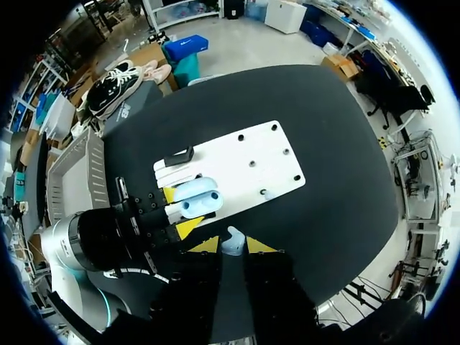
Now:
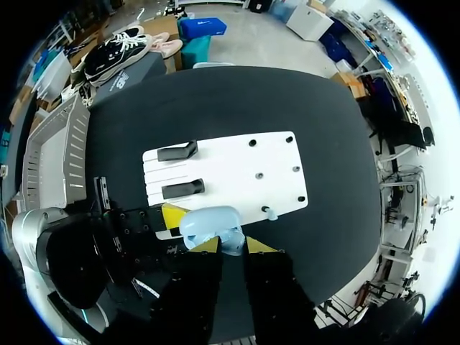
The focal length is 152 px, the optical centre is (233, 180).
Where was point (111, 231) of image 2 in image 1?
[129, 214]
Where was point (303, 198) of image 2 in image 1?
[299, 177]
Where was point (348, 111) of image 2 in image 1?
[332, 89]
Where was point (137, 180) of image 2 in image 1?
[151, 186]
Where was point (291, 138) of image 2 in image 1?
[275, 126]
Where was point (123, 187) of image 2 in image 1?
[141, 195]
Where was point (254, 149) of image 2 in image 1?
[243, 143]
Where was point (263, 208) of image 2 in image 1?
[261, 191]
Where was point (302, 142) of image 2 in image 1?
[288, 127]
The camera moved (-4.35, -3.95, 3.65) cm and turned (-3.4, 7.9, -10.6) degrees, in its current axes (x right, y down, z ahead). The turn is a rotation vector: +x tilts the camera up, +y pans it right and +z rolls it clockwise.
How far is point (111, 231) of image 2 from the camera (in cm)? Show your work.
Match in image 1: (129, 214)
Lens distortion: too large to triangulate
Depth ≈ 9.5 cm
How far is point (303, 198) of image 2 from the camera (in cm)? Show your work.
Match in image 1: (299, 177)
Lens distortion: too large to triangulate
Depth ≈ 27.8 cm
